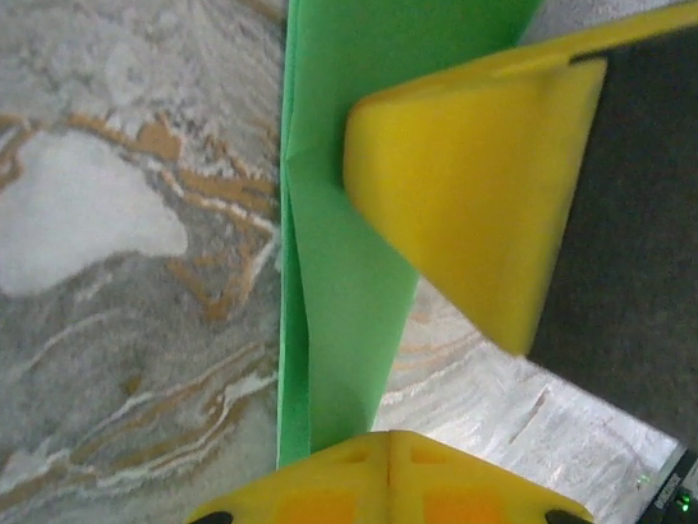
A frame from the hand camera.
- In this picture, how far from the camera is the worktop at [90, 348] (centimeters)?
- It's 6.5 centimeters away.
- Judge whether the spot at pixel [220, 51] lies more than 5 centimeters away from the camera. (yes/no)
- Yes.
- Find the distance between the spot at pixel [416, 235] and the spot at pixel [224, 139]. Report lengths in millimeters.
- Approximately 29 millimeters.
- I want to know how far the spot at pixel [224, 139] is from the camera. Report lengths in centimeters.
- Maybe 7.0 centimeters.
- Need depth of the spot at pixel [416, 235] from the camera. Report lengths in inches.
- Its depth is about 2.7 inches.
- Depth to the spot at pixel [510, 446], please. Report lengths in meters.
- The depth is 0.160 meters.
